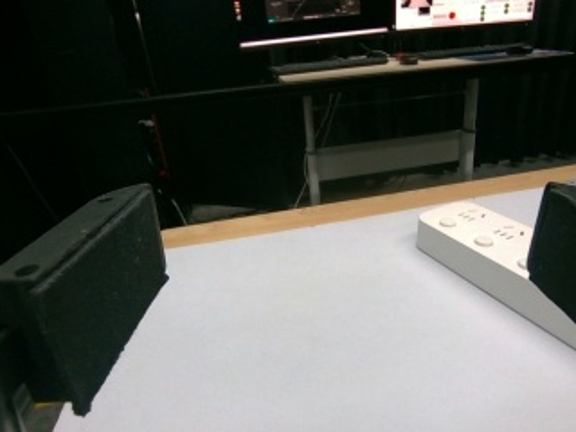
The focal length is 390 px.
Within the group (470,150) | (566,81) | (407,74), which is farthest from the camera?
(566,81)

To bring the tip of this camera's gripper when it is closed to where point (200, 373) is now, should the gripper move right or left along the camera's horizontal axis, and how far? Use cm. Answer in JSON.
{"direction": "left", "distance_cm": 7.6}

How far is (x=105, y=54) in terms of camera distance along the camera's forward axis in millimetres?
1334

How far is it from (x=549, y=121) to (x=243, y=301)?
10.376 feet

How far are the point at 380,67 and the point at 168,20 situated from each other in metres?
1.071

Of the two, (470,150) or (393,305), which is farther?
(470,150)

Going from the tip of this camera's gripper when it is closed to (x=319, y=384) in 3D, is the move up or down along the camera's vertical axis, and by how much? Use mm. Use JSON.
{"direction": "down", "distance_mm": 104}

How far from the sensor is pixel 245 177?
219.4 cm

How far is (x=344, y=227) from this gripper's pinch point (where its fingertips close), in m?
0.327

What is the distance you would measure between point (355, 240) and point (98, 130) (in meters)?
1.241

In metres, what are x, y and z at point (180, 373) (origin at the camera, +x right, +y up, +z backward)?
(-0.071, -0.106, -0.267)

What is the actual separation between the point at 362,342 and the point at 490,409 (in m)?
0.089

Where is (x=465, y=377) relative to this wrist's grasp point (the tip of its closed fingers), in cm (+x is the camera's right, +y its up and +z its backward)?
(9.2, -9.9, -12.5)

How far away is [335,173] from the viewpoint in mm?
1963

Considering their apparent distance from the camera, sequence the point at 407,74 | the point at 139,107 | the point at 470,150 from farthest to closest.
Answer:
1. the point at 470,150
2. the point at 407,74
3. the point at 139,107

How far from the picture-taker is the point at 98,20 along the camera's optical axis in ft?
4.273

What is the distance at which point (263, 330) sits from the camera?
0.297 meters

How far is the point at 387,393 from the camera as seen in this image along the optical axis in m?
0.232

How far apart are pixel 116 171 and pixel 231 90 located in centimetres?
58.4

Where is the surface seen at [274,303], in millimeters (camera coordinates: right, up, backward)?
(-11, -73, -327)

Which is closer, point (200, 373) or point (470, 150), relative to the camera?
point (200, 373)

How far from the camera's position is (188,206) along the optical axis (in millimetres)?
2332

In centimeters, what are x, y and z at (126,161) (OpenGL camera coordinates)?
(-57.7, 19.8, -145.3)

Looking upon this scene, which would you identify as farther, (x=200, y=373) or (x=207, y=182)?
(x=207, y=182)

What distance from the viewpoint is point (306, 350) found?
0.897ft

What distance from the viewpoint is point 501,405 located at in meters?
0.213

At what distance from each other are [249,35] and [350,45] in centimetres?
44.5
